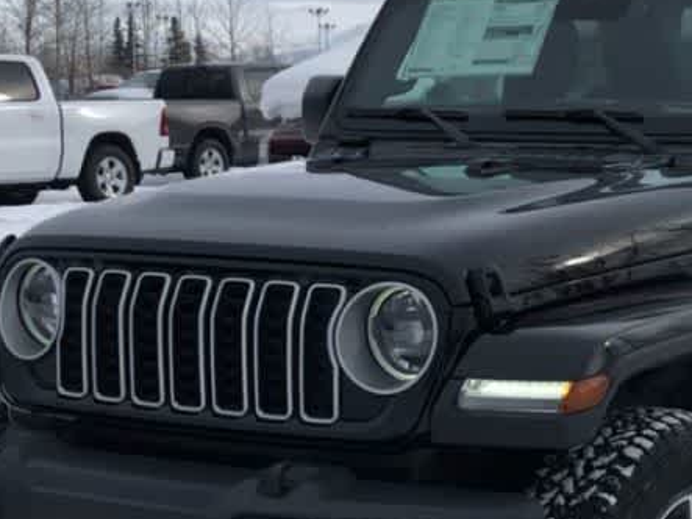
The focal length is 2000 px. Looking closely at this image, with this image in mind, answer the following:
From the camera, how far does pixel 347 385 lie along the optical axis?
4.11m

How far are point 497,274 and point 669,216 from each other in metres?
0.63

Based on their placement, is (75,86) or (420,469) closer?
(420,469)

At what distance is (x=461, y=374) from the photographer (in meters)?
4.00

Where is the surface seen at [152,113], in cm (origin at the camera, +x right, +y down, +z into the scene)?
(-224, -169, 2382)

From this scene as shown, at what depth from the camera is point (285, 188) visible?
478 cm

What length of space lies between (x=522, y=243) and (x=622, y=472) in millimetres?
521

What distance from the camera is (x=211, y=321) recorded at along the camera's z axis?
4.27 metres

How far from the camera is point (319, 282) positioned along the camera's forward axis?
4142mm

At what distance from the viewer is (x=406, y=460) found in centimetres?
413

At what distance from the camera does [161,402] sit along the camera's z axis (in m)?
4.35

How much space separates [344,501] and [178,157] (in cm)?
2281

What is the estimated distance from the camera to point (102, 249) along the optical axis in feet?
14.7

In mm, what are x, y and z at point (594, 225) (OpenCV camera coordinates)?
(539, -74, 4342)

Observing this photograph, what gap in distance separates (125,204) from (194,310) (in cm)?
53

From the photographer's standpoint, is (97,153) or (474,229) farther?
(97,153)

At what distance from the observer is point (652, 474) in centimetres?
410

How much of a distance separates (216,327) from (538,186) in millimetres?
870

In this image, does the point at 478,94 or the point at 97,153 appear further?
the point at 97,153

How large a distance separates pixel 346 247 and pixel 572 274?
0.49m

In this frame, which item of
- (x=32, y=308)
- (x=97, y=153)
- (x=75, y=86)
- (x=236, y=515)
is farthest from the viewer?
(x=75, y=86)

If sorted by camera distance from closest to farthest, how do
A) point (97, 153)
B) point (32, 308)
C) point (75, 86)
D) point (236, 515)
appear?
point (236, 515) → point (32, 308) → point (97, 153) → point (75, 86)

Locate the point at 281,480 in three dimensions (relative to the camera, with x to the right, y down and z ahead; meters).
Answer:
(-0.13, 0.44, 4.01)
